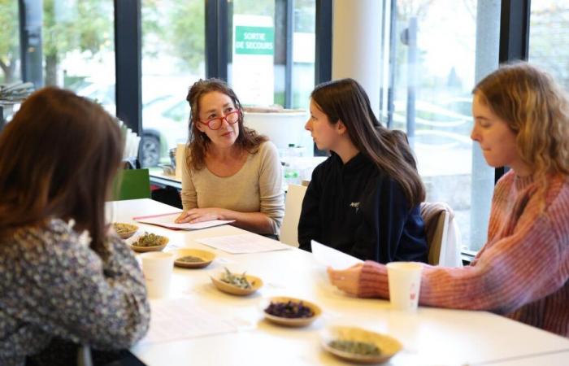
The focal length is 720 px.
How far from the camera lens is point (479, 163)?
12.6ft

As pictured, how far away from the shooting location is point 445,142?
167 inches

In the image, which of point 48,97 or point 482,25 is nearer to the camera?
point 48,97

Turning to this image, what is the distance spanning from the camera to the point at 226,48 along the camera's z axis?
566cm

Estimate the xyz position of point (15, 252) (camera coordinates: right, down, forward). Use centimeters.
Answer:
(-49, 13, 129)

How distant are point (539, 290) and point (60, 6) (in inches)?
179

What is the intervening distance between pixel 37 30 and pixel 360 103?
11.6ft

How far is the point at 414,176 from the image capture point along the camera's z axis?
2.46m

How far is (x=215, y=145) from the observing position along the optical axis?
3.25 m

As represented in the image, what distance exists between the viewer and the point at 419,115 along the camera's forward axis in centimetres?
444

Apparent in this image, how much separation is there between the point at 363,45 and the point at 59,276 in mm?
2978

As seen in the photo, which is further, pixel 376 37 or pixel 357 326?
pixel 376 37

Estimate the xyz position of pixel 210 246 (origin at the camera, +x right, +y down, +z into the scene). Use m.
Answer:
(-0.25, 0.21, 2.45)

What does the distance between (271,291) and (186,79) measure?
4.03m

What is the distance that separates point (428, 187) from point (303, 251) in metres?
2.22

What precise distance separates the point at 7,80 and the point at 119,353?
165 inches

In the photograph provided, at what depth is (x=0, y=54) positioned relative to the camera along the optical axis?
5.24 metres

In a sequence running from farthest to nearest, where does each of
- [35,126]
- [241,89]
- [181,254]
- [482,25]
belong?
[241,89], [482,25], [181,254], [35,126]

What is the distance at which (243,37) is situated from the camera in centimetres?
540

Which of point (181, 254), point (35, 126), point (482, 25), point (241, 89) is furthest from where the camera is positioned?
point (241, 89)

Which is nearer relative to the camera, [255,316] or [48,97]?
[48,97]

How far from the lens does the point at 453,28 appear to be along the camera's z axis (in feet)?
13.5

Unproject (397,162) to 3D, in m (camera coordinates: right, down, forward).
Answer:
(0.39, -0.07, 2.50)
